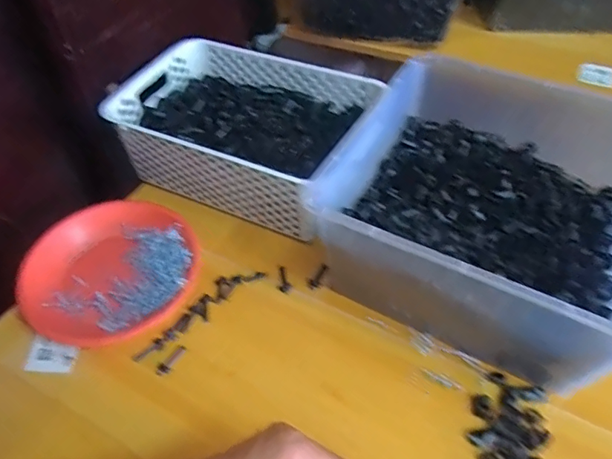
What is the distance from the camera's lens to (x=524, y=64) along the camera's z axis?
0.874m

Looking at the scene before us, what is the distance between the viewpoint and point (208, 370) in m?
0.486

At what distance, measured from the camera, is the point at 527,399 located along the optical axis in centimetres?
47.2

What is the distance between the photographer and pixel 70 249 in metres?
0.566

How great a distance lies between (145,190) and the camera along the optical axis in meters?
0.640

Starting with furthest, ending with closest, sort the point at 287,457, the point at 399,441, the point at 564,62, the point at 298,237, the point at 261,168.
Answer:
the point at 564,62 > the point at 298,237 > the point at 261,168 > the point at 399,441 > the point at 287,457

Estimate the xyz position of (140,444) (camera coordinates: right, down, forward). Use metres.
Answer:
(-0.149, 0.194, 0.438)

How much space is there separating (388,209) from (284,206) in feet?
0.371

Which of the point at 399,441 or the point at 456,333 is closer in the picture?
the point at 399,441

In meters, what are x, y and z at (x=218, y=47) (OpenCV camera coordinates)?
(-0.123, -0.254, 0.690)

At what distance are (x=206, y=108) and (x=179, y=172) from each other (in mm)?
116

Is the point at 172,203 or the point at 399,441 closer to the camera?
the point at 399,441

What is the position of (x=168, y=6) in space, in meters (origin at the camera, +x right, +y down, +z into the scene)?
(-0.202, -0.327, 0.717)

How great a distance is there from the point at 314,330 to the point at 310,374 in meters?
0.048

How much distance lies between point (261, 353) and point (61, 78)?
17.84 inches

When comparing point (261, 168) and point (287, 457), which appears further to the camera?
point (261, 168)

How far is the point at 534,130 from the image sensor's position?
0.612 m

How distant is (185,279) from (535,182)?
0.421 m

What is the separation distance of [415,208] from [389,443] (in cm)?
25.4

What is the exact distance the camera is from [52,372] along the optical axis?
0.476 meters

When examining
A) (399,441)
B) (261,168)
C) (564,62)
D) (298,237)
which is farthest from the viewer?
(564,62)

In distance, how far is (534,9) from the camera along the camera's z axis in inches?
34.85

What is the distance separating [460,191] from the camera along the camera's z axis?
1.998ft
